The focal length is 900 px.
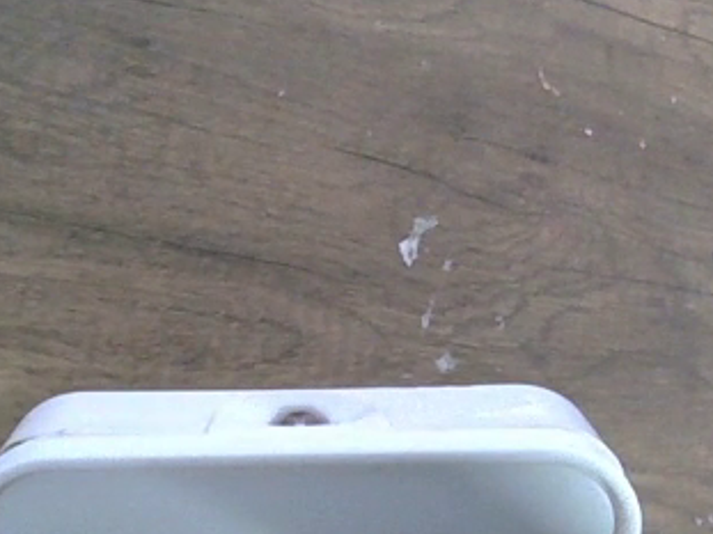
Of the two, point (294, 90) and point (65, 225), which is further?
point (294, 90)

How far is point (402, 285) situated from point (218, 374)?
0.078 meters

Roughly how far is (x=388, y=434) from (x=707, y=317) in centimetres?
37.4

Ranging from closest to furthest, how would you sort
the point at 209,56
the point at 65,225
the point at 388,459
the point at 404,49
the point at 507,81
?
the point at 388,459, the point at 65,225, the point at 209,56, the point at 404,49, the point at 507,81

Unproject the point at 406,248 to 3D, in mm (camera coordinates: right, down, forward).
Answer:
(18, -6, 326)

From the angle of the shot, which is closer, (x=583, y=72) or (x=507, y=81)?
(x=507, y=81)

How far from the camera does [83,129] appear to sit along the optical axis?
0.266 m

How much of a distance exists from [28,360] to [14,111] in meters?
0.072

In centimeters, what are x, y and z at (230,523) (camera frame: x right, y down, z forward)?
(-1.0, 2.1, 7.2)

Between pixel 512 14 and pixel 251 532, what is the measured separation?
33.1cm

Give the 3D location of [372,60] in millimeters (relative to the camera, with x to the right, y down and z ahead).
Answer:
(5, -74, 329)

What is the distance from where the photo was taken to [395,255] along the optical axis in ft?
1.059

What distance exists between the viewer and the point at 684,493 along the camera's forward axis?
15.31 inches

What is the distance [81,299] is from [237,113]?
0.082 m

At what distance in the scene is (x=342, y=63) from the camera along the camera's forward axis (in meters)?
0.322

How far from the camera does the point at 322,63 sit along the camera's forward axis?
0.317 m

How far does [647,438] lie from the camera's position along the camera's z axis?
381 mm

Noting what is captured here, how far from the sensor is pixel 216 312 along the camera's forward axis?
0.281 meters

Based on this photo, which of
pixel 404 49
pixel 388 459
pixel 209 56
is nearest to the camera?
pixel 388 459

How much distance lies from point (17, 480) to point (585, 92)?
354 millimetres

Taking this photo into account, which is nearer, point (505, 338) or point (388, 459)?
point (388, 459)

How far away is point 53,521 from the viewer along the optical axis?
7.1 centimetres

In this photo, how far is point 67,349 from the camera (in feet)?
0.831
